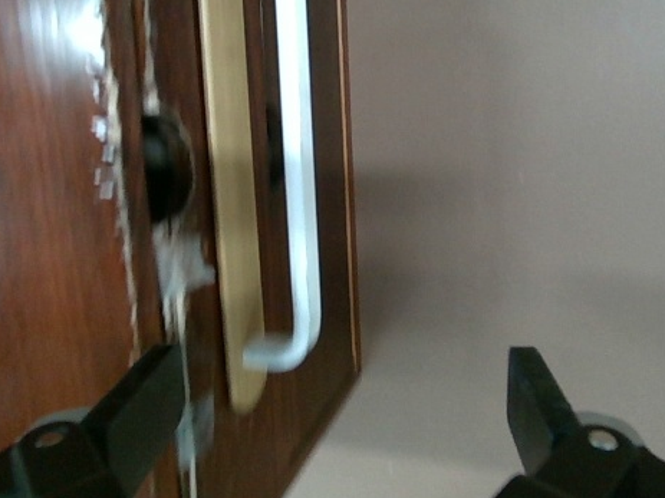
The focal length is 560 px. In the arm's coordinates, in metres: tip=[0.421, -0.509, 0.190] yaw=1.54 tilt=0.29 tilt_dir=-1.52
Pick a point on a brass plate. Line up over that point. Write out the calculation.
Brass plate: pixel (224, 175)
Spot straight below the gripper: (453, 227)
Offset right in the image: about -0.060 m
Offset up in the image: about 0.055 m
Image right, in the arm's axes = (cos(yaw), sin(yaw)) = (cos(1.54), sin(1.54)) = (0.031, 1.000)
Image up, in the arm's axes = (-sin(yaw), cos(yaw)) = (-1.000, 0.031)
Move = offset right * image right + offset up * image up = -0.060 * (0.031, 1.000) + 0.055 * (-1.000, 0.031) = (-0.057, -0.058) m
Goal = tip + move = (0.421, -0.509) + (-0.057, -0.058) = (0.364, -0.567) m
Length of the move = sqrt((-0.057)^2 + (-0.058)^2) = 0.081 m
Lined up before the move (within 0.02 m)? 0.081 >= 0.02, so no
